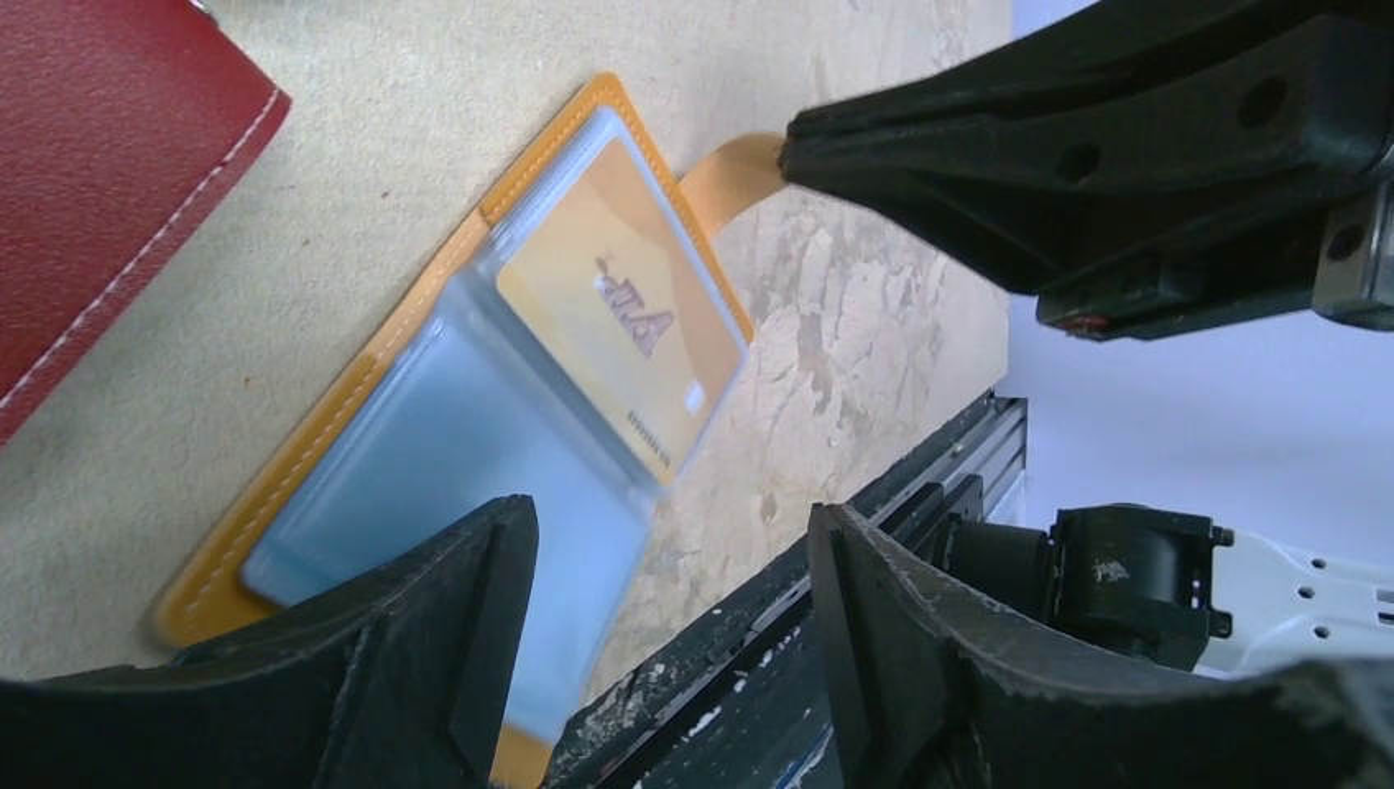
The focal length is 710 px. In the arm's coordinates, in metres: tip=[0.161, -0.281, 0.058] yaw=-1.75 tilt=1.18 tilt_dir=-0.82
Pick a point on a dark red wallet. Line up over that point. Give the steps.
Dark red wallet: at (142, 110)
Where the gripper would land: (510, 494)
Error right in the picture ~ -0.083 m
Error up in the picture ~ 0.062 m
Picture right, in the arm's axes = (cos(yaw), sin(yaw)) = (cos(-1.75), sin(-1.75)) = (-0.178, -0.984)
Picture up, in the arm's axes = (-sin(yaw), cos(yaw)) = (0.984, -0.178)
Move = error right * picture right + error up * picture up = -0.083 * (-0.178, -0.984) + 0.062 * (0.984, -0.178) = (0.076, 0.071) m
New position = tip + move = (0.161, -0.281) + (0.076, 0.071) = (0.237, -0.210) m
Length of the move = sqrt(0.076**2 + 0.071**2) = 0.104 m
Lined up before moving (within 0.02 m)? 0.104 >= 0.02, so no
